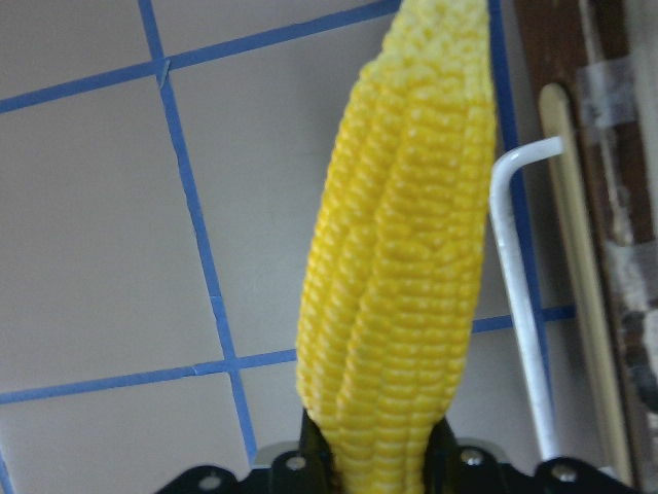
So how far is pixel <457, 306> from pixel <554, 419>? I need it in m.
0.316
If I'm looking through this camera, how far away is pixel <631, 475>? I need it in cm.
28.2
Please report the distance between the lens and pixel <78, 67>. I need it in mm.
363
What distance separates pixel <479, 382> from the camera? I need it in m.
0.375
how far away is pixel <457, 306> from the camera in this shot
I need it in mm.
120
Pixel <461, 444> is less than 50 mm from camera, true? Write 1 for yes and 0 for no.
0
